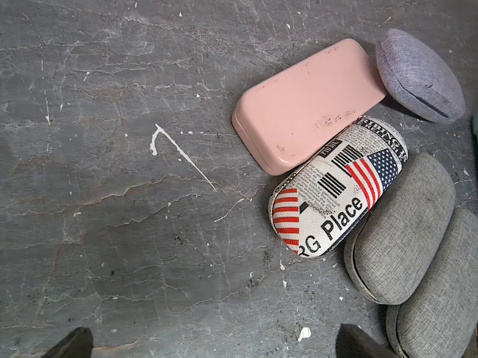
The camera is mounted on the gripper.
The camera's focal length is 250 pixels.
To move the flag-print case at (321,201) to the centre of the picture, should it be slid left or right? left
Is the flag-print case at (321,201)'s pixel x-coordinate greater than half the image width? yes
